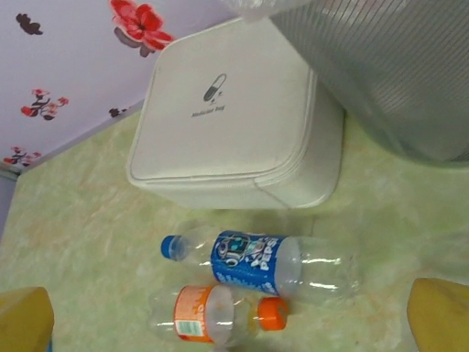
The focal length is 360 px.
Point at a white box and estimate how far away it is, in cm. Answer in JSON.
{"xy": [239, 132], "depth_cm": 37.6}
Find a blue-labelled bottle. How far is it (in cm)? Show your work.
Pixel: (306, 269)
Edge pixels: (257, 290), (262, 235)
Apparent size = √((262 − 257)² + (290 − 235)²) = 55 px
Real size ≈ 5.3 cm
Distance from the camera = focal length × real size / apparent size = 360 × 5.3 / 55 = 34.7 cm
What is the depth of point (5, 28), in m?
0.56
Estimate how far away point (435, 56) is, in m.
0.20
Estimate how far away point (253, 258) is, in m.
0.35
